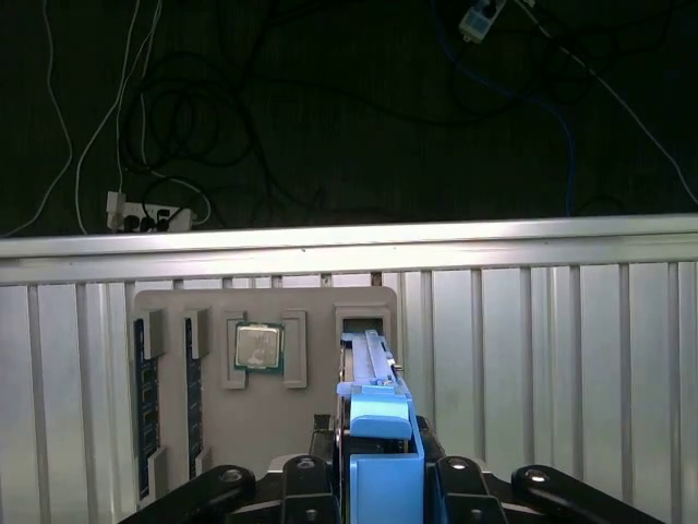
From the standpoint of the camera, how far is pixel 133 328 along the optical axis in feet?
1.025

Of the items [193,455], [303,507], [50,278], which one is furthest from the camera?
[50,278]

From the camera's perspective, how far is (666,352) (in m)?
0.346

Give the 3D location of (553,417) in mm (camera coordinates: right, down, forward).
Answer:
(166, 122, 348)

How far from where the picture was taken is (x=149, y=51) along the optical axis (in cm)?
116.6

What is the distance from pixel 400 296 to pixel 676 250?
225 mm

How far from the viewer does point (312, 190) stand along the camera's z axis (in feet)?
3.822

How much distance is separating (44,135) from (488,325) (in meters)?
1.331

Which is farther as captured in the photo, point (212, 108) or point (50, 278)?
point (212, 108)

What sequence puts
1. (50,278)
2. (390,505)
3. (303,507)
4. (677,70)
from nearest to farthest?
(303,507)
(390,505)
(50,278)
(677,70)

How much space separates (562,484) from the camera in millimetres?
101

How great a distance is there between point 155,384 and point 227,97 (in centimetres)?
100.9

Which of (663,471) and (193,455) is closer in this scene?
(193,455)

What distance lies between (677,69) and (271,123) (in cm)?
111.4

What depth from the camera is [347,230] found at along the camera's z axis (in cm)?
34.3

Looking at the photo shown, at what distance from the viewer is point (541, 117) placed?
1.164 metres

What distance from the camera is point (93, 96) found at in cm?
117.4

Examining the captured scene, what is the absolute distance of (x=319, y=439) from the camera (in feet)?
0.425

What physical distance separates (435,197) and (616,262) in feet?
2.773

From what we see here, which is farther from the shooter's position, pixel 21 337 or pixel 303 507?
pixel 21 337

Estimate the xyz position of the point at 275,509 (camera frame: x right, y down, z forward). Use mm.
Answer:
(-16, 54, 95)

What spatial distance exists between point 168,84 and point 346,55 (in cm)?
49.0

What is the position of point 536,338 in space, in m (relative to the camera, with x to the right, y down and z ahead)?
(0.151, 0.058, 0.346)
